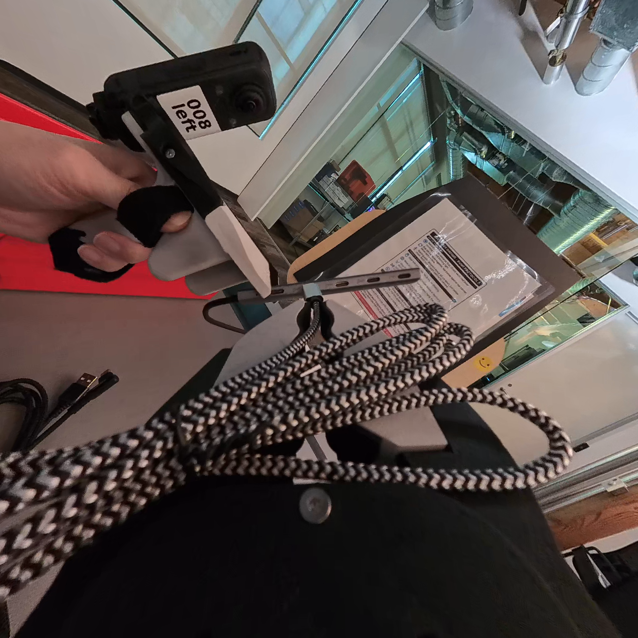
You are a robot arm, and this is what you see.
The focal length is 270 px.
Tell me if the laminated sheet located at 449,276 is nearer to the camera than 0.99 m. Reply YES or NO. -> YES.
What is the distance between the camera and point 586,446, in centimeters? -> ~296.6 cm.
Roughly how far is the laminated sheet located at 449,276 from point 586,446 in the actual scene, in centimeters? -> ~402.3 cm.
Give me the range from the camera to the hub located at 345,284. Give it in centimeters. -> ~17.4 cm.
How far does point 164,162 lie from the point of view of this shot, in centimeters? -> ~14.7 cm.
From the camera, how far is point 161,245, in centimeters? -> ~15.8 cm.
